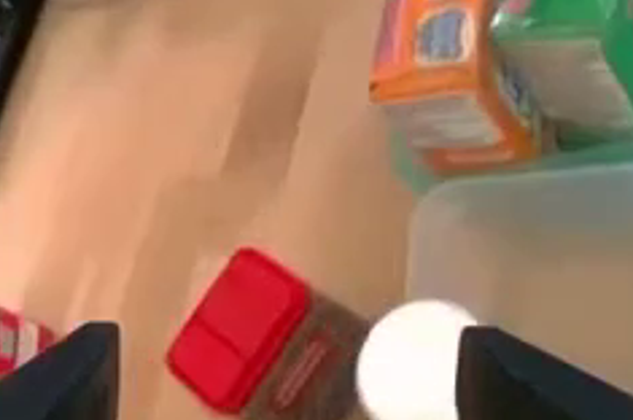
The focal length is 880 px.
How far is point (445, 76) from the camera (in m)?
0.301
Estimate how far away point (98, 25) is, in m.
0.661
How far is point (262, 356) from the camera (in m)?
0.353
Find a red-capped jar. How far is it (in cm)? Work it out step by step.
Location: (249, 337)
Edges: (235, 419), (319, 290)
Span in pixels = sqrt((319 - 235)^2 + (419 - 290)^2) = 154 px
Real span: about 6.3 cm
Depth = focal length * real span / span in pixels = 880 * 6.3 / 154 = 36.0 cm
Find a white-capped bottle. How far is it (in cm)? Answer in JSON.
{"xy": [410, 372], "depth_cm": 27.9}
